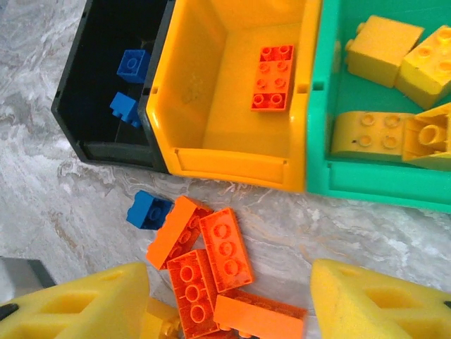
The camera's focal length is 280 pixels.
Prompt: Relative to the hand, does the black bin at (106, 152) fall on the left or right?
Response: Left

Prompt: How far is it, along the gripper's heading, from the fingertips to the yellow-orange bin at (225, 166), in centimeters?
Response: 13.0 cm

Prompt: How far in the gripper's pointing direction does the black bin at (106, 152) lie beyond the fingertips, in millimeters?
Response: 192 mm

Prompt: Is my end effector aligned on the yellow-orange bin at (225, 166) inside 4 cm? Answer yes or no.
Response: Yes

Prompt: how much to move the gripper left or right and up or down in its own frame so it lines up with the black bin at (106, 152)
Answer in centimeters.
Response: 12.3 cm left and 3.1 cm down

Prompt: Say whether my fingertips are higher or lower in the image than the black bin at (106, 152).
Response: Lower

